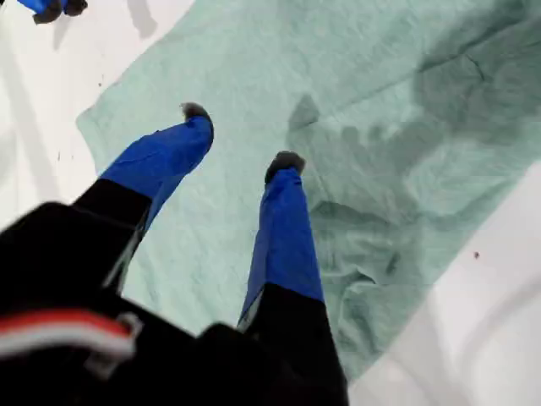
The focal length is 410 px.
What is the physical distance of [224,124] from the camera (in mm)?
320

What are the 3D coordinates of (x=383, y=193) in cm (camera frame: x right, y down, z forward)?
(6.8, -0.6, 24.4)

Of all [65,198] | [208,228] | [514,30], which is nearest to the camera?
[514,30]

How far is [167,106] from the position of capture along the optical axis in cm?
35.5

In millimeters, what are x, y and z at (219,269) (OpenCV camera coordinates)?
(-38, 53, 327)

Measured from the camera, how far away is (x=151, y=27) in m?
0.369

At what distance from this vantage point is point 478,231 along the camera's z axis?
0.220 meters

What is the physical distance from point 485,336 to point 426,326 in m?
0.029

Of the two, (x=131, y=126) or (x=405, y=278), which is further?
(x=131, y=126)

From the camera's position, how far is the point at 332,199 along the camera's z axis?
26.2 centimetres

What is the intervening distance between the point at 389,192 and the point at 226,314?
160 millimetres

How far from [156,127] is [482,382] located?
0.300 m

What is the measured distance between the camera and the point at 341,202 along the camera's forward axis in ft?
0.848

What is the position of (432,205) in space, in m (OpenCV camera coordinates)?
(0.090, 0.002, 0.229)

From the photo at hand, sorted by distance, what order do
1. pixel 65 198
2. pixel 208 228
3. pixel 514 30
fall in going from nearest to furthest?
pixel 514 30
pixel 208 228
pixel 65 198

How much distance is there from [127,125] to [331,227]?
0.231 meters

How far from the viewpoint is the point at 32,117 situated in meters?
0.516

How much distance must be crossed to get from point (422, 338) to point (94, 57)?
15.57 inches

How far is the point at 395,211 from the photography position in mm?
240

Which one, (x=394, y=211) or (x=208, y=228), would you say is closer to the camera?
(x=394, y=211)

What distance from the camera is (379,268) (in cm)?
24.2

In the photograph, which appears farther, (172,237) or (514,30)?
(172,237)

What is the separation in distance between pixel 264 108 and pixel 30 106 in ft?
1.212
